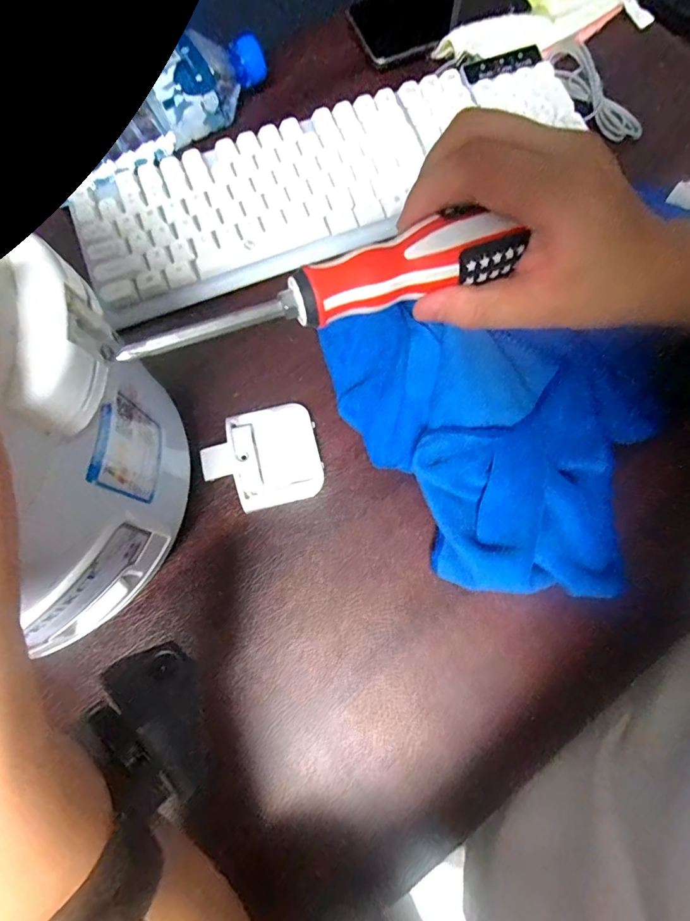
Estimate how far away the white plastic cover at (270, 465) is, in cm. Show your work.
Opposite edges: (202, 473), (317, 447)
Actual span ~ 8.4 cm
Span in the image = sqrt((317 - 202)**2 + (473 - 447)**2) = 118 px
Focal length ~ 470 px
Depth = focal length * actual span / span in the image = 470 * 8.4 / 118 = 33.5 cm
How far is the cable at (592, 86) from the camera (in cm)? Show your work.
Opposite edges: (563, 41), (632, 140)
Actual span ~ 10.8 cm
Span in the image = sqrt((632 - 563)**2 + (140 - 41)**2) = 121 px
Depth = focal length * actual span / span in the image = 470 * 10.8 / 121 = 42.0 cm
